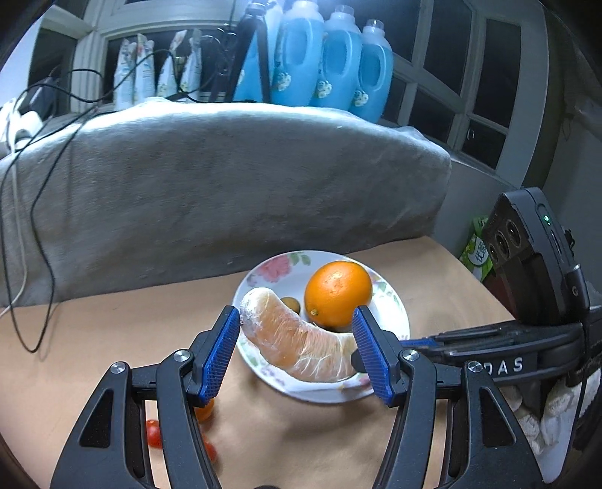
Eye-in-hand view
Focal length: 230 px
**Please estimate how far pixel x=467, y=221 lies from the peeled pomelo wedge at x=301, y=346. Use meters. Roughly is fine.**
I get 0.65 meters.

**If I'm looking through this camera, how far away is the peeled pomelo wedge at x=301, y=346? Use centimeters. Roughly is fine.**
I'd say 13 centimeters.

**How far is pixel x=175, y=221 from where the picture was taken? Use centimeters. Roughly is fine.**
It's 20 centimeters away.

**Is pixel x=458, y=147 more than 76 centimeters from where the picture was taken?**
yes

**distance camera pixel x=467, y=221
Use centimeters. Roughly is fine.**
Approximately 53 centimeters.

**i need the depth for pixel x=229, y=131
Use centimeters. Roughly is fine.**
The camera is 17 centimeters from pixel x=229, y=131.

